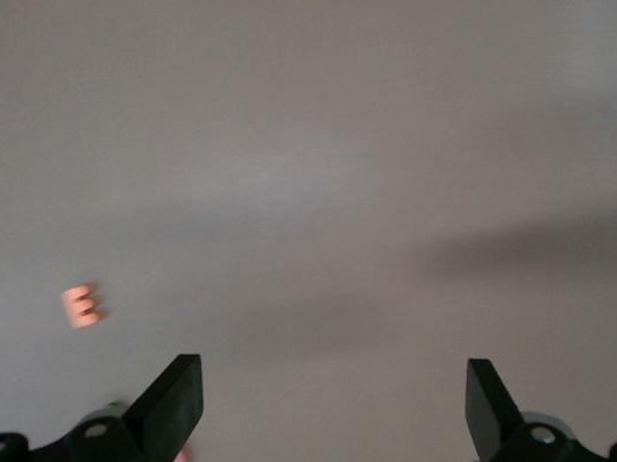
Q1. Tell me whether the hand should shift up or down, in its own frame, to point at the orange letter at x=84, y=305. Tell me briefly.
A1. Move down.

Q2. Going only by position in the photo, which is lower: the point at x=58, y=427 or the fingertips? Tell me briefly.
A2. The point at x=58, y=427 is lower in the photo.

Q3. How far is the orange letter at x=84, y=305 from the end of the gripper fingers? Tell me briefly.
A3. 28.4 cm in a straight line.

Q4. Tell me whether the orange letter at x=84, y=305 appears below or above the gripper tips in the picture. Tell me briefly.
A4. In the picture, the orange letter at x=84, y=305 is above the gripper tips.

